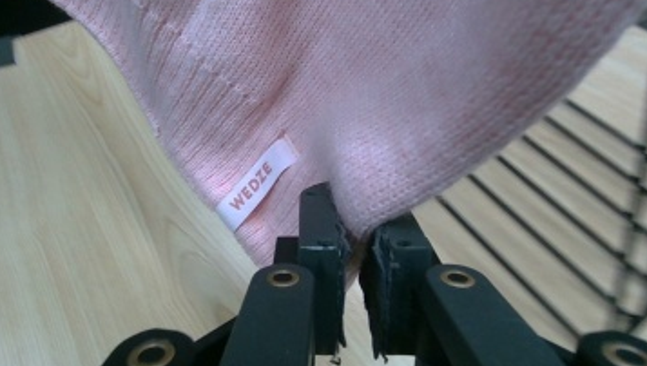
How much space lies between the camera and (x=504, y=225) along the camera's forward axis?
0.261 metres

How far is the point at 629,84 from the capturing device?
34.8 cm

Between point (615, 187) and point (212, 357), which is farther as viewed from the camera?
point (615, 187)

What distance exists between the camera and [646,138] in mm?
309

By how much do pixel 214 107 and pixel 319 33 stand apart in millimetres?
48

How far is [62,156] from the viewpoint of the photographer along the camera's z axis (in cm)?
29.3

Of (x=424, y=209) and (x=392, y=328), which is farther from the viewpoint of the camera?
(x=424, y=209)

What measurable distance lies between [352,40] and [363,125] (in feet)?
0.089

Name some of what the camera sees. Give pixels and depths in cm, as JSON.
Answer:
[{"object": "white label", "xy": [258, 183], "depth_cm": 14.9}]

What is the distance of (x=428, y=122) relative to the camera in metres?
0.084

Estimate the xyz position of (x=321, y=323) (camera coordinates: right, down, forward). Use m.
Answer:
(0.000, 0.028, 0.079)

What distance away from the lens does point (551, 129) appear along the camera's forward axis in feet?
1.025

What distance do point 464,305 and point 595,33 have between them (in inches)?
1.88

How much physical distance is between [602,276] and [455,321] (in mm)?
239

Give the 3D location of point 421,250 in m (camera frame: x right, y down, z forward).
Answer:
(0.019, 0.013, 0.077)

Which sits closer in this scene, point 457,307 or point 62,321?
point 457,307

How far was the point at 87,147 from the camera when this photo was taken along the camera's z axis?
29.8cm

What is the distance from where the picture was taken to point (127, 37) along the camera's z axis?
14.6 centimetres
